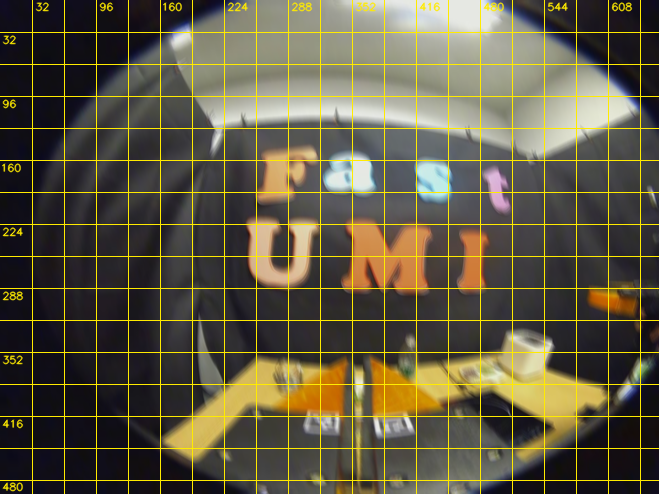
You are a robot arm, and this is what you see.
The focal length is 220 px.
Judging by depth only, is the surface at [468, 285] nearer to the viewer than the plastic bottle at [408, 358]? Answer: no
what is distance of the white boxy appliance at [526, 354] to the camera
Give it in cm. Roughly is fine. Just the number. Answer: 38
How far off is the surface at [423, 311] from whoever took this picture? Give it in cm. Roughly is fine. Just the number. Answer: 77
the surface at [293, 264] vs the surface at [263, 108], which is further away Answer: surface at [263, 108]
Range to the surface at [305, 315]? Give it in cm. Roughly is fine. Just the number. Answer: 85
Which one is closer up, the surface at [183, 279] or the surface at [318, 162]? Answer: surface at [183, 279]
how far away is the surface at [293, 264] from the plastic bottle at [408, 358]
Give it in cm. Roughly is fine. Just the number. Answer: 59
